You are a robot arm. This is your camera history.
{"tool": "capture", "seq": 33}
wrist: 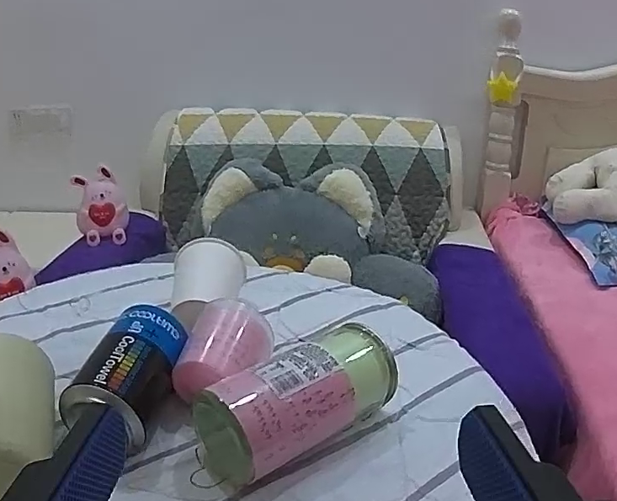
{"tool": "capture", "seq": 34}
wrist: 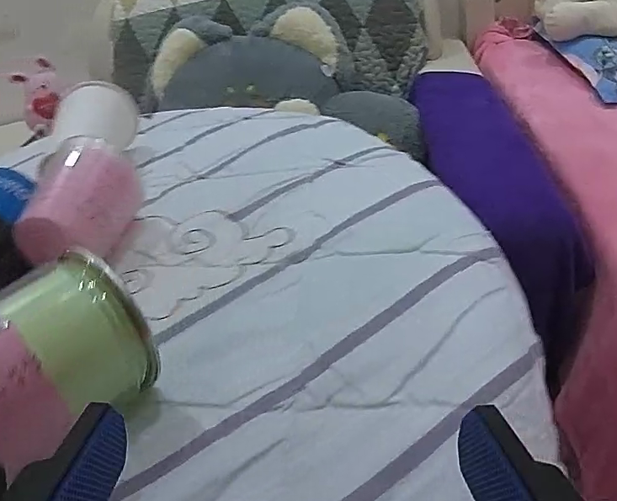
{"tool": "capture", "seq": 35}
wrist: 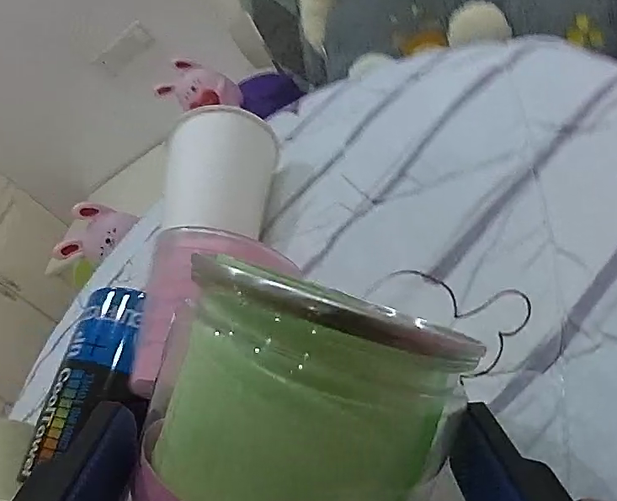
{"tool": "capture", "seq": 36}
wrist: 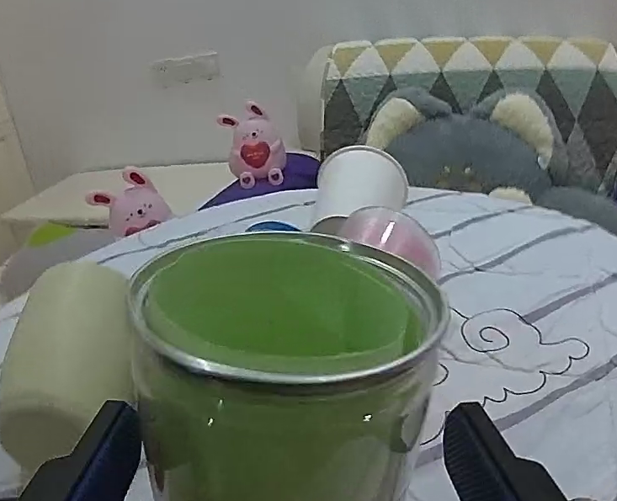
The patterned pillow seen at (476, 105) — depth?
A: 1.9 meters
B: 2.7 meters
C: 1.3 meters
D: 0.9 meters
D

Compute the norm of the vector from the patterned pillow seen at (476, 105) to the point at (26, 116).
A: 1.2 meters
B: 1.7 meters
B

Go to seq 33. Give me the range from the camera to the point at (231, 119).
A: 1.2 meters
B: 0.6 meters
A

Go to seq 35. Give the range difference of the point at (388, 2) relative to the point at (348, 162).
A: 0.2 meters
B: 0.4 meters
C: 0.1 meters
B

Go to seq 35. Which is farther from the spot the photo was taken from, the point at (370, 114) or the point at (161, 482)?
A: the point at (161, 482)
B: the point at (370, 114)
B

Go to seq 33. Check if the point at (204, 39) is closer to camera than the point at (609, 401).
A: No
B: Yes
A

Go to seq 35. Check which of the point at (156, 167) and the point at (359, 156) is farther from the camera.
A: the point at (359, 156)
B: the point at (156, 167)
B

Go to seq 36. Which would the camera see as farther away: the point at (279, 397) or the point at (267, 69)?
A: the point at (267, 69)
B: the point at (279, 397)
A

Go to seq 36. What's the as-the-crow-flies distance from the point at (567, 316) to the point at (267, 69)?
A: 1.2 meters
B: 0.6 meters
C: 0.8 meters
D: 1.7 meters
A

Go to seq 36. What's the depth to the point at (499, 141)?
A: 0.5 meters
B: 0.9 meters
B

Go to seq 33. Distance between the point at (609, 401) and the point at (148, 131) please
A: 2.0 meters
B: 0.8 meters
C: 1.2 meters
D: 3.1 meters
C

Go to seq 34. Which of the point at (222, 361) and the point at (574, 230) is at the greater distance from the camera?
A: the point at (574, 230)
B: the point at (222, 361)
A

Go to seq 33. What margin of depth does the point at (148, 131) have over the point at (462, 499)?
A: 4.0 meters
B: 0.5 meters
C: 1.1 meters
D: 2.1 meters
C

